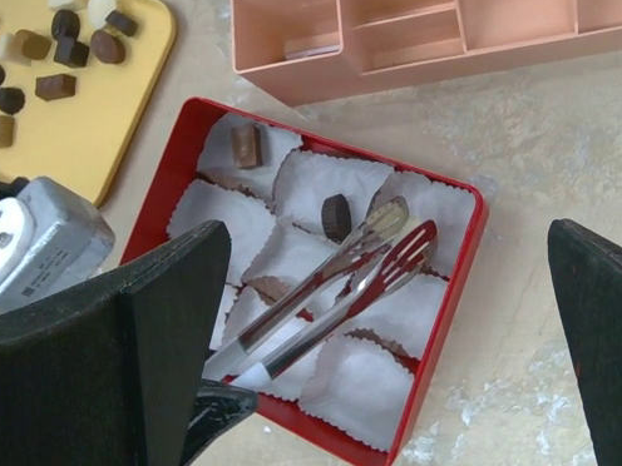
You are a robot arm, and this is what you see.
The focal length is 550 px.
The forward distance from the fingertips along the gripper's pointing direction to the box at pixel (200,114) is 23.5 cm.
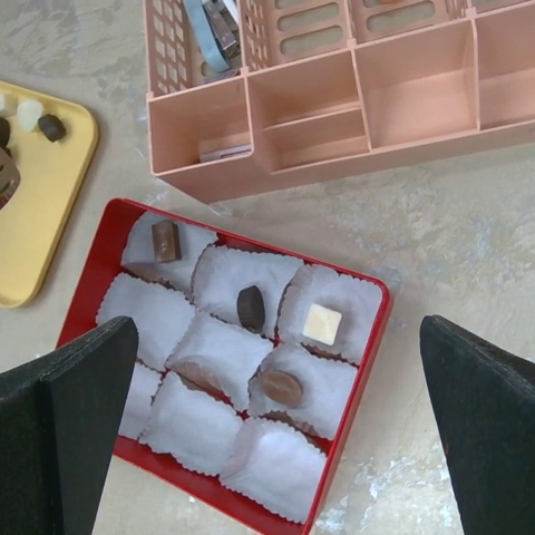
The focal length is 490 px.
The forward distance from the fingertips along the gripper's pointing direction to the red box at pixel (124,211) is 22.7 cm.
